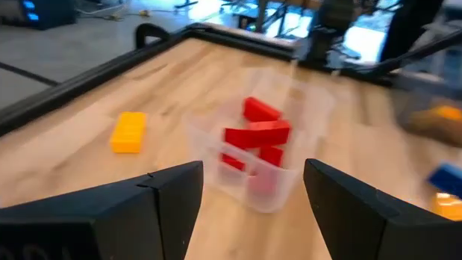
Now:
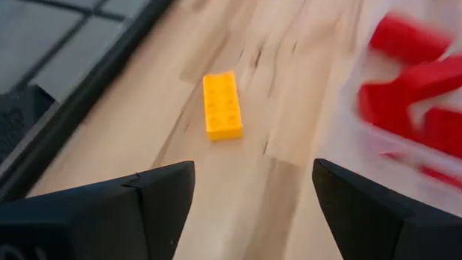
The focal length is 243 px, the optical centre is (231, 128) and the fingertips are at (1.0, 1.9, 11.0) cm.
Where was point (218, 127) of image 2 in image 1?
[119, 140]
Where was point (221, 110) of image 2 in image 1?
[126, 131]
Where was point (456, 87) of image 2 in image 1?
[282, 142]
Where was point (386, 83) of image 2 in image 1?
[239, 129]
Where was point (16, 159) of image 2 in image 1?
out of view
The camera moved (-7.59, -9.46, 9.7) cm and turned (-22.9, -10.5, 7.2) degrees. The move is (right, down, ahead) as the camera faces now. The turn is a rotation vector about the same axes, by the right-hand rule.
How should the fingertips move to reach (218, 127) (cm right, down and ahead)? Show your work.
Match in image 1: (119, 140)
Lens distortion: small
Without the rotation = (119, 140) rotated by (22.9, 10.5, -7.2) degrees = (162, 53)
Shift in y = 53 - 127 = -74 px
Pixels from centre = 53 - 128 = -75 px
Depth = (focal length * move down - pixels from centre * move ahead) / shift = (243 * (-9.46) - (-75) * 9.7) / (-74) = (-2298.78 - (-727.5)) / (-74) = -1571.28 / (-74) = 21.2 cm
Right of the camera = (x - centre x) * depth / focal length = (218 - 231) * 21.2 / 243 = -1.1 cm
Down from the camera = (y - centre y) * depth / focal length = (127 - 128) * 21.2 / 243 = -0.1 cm
Offset = (right, down, depth) - fingertips = (-1.1, -0.1, 21.2) - (1.0, 1.9, 11.0) = (-2.1, -2.0, 10.2) cm
Would closing now pinch that exact spot? no
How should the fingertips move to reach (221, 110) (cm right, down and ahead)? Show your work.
Match in image 1: (126, 131)
Lens distortion: small
Without the rotation = (126, 131) rotated by (22.9, 10.5, -7.2) degrees = (166, 43)
Shift in y = 43 - 110 = -67 px
Pixels from centre = 43 - 128 = -85 px
Depth = (focal length * move down - pixels from centre * move ahead) / shift = (243 * (-9.46) - (-85) * 9.7) / (-67) = (-2298.78 - (-824.5)) / (-67) = -1474.28 / (-67) = 22.0 cm
Right of the camera = (x - centre x) * depth / focal length = (221 - 231) * 22.0 / 243 = -0.9 cm
Down from the camera = (y - centre y) * depth / focal length = (110 - 128) * 22.0 / 243 = -1.6 cm
Offset = (right, down, depth) - fingertips = (-0.9, -1.6, 22.0) - (1.0, 1.9, 11.0) = (-1.9, -3.5, 11.0) cm
Would closing now pinch that exact spot? no
